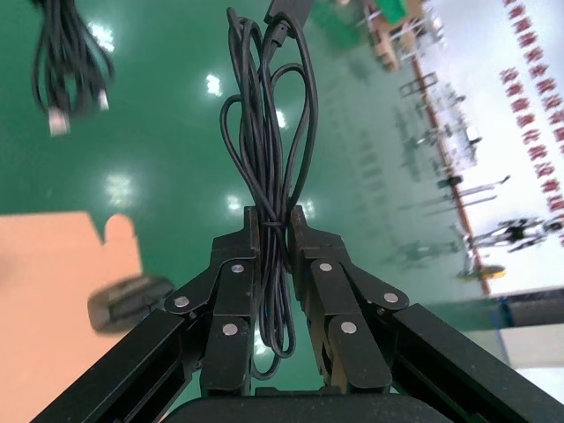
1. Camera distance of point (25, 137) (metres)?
0.500m or so.
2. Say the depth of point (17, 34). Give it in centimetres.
About 53.3cm.
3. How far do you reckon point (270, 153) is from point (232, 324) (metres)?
My estimate is 0.079m.
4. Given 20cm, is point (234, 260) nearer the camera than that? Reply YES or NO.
YES.
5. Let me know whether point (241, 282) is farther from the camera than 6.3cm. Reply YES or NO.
YES.
